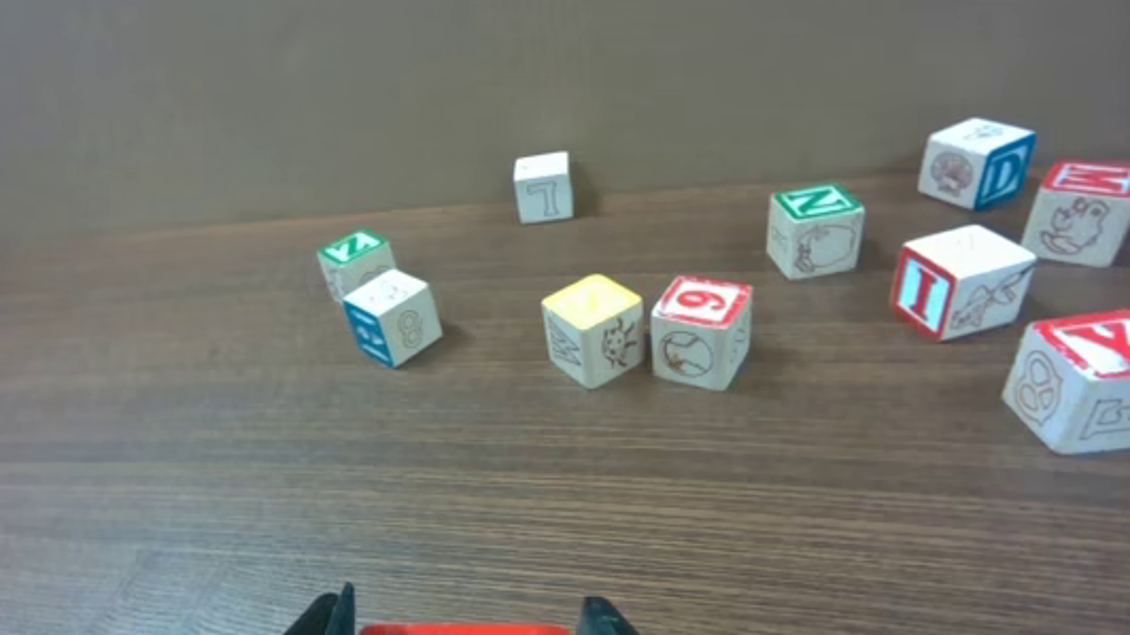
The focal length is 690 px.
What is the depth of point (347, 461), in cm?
28.0
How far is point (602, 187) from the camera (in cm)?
42.9
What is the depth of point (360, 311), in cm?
32.0
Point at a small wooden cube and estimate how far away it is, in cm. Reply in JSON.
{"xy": [1082, 376], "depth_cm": 20.1}
